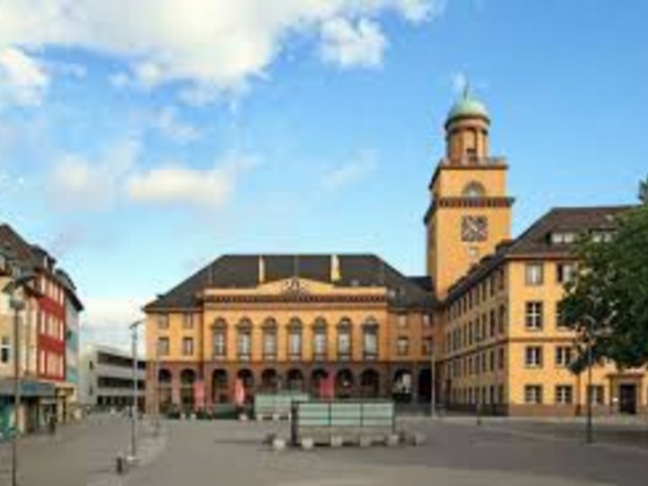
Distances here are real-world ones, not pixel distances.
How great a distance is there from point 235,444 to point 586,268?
25.3m

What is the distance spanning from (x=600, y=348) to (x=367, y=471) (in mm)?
32618

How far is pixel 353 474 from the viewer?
41406 millimetres

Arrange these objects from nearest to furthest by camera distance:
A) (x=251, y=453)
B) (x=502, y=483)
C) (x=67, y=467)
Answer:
(x=502, y=483) < (x=67, y=467) < (x=251, y=453)

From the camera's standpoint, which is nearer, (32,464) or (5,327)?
(32,464)

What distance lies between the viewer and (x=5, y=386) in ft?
215

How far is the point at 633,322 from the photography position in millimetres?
66250

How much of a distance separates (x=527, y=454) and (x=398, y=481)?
16.2 meters

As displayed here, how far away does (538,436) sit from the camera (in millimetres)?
69750

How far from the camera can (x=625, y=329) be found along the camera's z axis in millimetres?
68188

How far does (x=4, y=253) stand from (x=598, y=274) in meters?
34.2

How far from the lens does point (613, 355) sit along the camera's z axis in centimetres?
6881

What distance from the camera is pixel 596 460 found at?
48219 mm

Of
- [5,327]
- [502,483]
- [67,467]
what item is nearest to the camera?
[502,483]

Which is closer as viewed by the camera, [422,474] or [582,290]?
[422,474]

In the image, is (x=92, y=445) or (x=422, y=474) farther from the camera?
(x=92, y=445)

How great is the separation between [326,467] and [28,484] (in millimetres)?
11827

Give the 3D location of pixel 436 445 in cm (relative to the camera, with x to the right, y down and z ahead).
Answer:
(549, 994, 6075)

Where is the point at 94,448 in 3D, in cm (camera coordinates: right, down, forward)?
(-1132, 1012, 6106)

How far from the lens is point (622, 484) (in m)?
36.5

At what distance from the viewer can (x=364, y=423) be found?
63844 millimetres

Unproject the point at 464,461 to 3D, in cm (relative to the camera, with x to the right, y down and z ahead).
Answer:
(542, 840, 4775)

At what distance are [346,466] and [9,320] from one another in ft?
105
